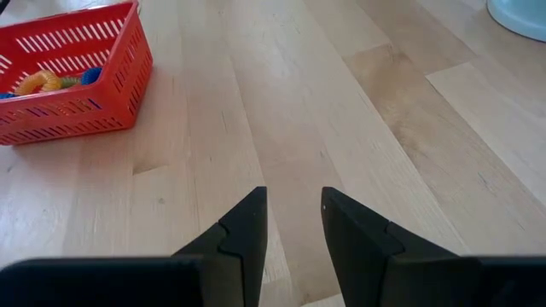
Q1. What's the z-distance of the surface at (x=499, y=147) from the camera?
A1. about 17.1 centimeters

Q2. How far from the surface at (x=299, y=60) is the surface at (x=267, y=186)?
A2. about 12.7 centimeters

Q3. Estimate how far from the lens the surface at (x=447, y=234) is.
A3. about 14.8 centimeters

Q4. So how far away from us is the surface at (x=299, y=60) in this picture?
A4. about 24.9 centimeters

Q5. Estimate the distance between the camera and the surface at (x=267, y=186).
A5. about 18.3 centimeters

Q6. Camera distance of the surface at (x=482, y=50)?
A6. about 21.8 centimeters

